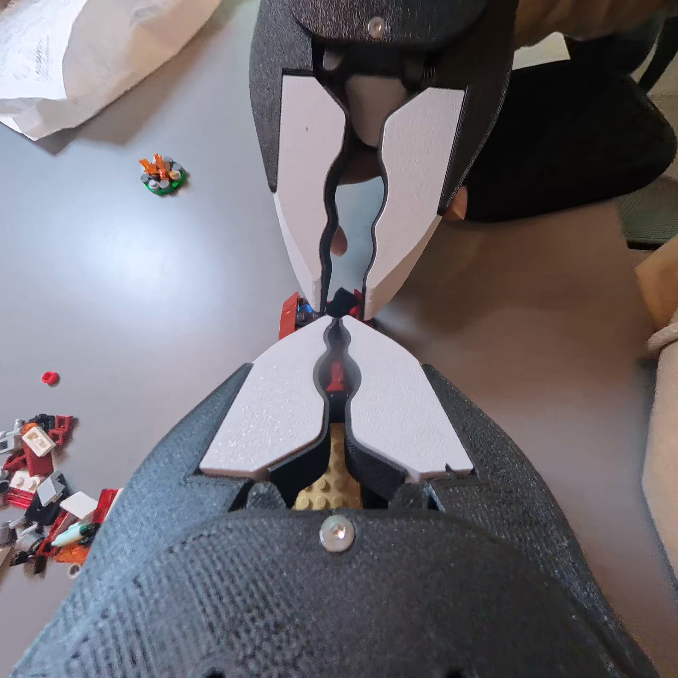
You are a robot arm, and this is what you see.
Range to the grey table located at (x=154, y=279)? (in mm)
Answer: 203 mm
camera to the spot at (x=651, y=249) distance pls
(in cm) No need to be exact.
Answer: 29 cm
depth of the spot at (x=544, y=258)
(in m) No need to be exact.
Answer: 0.20 m
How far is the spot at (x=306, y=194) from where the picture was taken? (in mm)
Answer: 119 mm
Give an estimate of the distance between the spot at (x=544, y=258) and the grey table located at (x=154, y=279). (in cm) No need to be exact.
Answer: 27 cm
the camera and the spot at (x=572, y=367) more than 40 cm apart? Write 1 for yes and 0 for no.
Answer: 0
